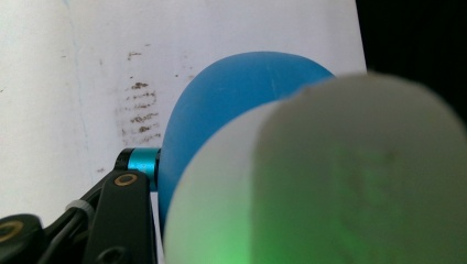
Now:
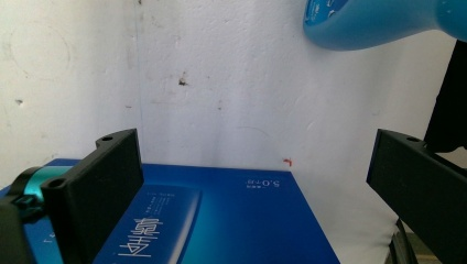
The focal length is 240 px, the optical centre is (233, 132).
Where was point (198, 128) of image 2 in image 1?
out of view
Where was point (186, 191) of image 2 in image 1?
out of view
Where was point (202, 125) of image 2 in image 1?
out of view
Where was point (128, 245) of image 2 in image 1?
out of view
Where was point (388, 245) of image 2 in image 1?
out of view
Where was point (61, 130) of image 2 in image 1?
out of view
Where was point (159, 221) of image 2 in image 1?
out of view
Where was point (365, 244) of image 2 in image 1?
out of view
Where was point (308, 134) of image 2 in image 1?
out of view
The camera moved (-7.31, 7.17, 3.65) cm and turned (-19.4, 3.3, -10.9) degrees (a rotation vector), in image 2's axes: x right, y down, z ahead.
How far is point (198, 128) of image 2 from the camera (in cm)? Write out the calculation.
Match in image 1: out of view, so can't triangulate
Estimated depth: about 23.9 cm
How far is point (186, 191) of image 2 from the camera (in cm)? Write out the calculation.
Match in image 1: out of view, so can't triangulate
Estimated depth: about 20.1 cm
